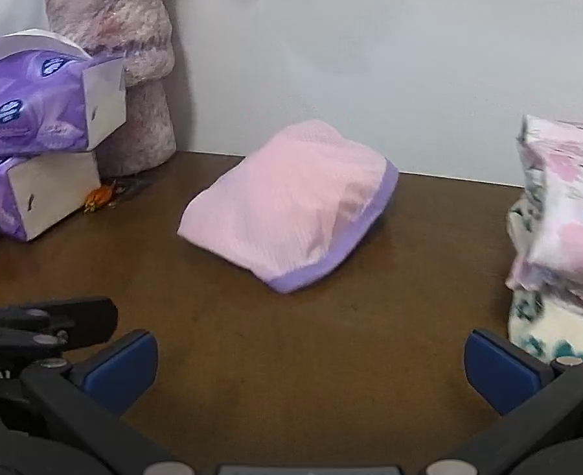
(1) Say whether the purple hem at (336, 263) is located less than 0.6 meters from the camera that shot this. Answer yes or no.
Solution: yes
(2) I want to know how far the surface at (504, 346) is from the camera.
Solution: Roughly 11.2 centimeters.
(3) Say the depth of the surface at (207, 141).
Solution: 54.0 centimeters.
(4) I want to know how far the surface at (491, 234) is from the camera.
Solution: 33.4 centimeters, roughly.
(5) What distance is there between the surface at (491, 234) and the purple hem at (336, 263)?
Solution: About 12.3 centimeters apart.
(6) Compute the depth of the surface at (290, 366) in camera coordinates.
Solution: The camera is 24.2 centimeters from the surface at (290, 366).
